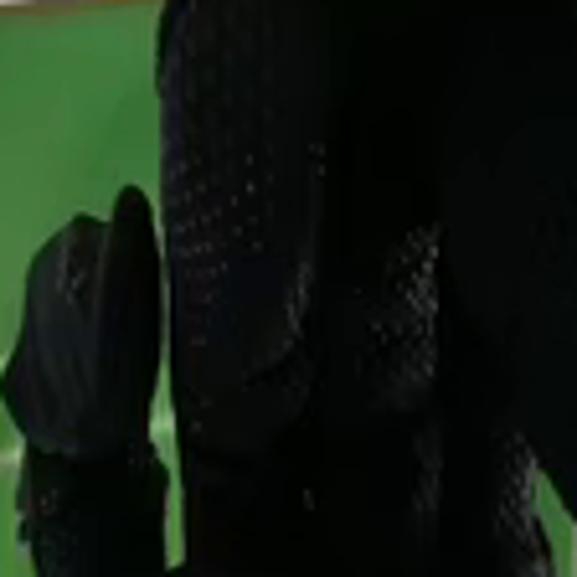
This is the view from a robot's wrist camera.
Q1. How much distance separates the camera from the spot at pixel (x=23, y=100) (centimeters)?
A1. By my estimate, the spot at pixel (x=23, y=100) is 115.1 centimetres from the camera.

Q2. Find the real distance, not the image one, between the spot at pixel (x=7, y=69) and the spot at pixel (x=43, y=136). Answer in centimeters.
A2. Straight-line distance, the spot at pixel (x=7, y=69) to the spot at pixel (x=43, y=136): 9.9 centimetres.

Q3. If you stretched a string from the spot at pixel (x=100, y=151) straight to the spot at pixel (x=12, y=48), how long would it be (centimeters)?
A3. A straight line from the spot at pixel (x=100, y=151) to the spot at pixel (x=12, y=48) would be 20.0 centimetres long.

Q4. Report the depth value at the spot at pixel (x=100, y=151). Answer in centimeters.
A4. The spot at pixel (x=100, y=151) lies at roughly 118.4 centimetres from the camera.

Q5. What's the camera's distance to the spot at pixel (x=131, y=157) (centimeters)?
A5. The estimated depth of the spot at pixel (x=131, y=157) from the camera is 119.6 centimetres.

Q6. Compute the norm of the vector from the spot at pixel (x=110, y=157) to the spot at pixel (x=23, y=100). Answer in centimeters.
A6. The Euclidean distance from the spot at pixel (x=110, y=157) to the spot at pixel (x=23, y=100) measures 17.9 centimetres.

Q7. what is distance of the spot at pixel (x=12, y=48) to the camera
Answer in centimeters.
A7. Looking through the camera, the spot at pixel (x=12, y=48) is about 114.0 centimetres away.

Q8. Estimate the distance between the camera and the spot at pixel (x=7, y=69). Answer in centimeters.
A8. In camera coordinates, the spot at pixel (x=7, y=69) has a depth of 114.1 centimetres.

